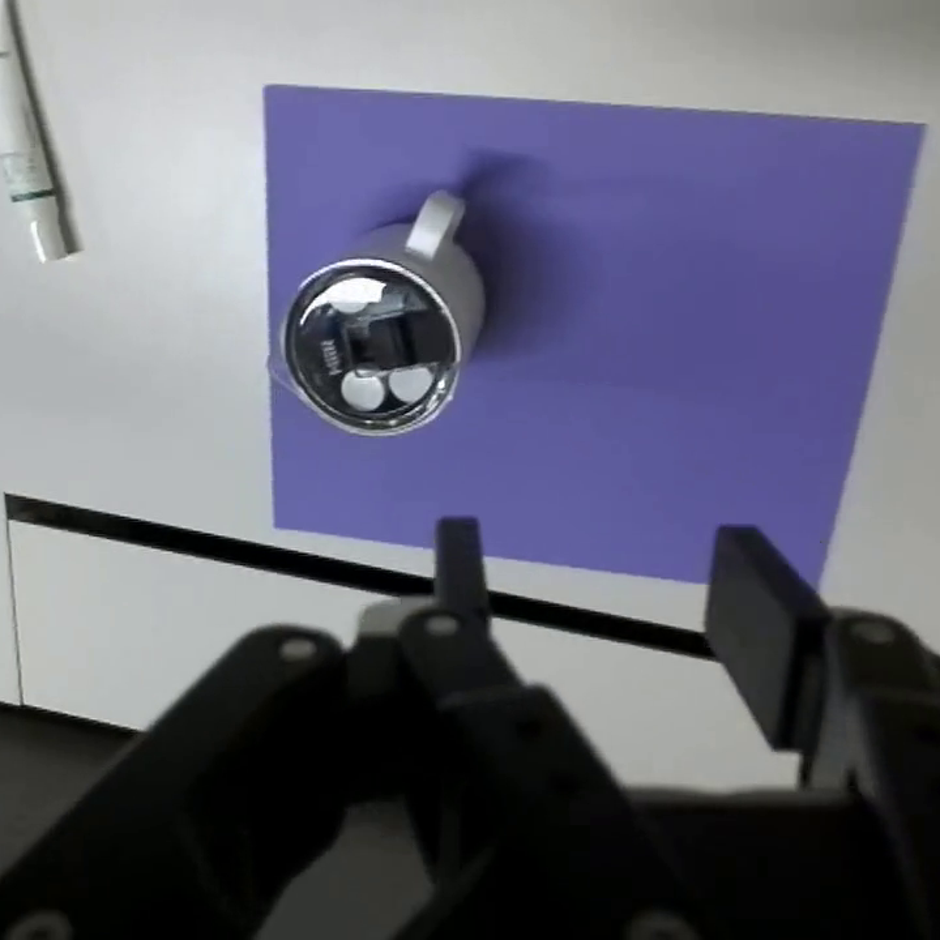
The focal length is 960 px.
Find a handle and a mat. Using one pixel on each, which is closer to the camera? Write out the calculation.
Handle: at (436, 223), depth ~ 42.7 cm
Mat: at (633, 430), depth ~ 53.3 cm
Depths: 42.7 < 53.3
Answer: handle
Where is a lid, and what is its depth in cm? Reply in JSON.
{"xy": [376, 341], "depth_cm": 43.8}
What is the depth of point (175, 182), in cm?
52.2
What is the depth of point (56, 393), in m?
0.589
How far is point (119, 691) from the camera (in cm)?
67.9
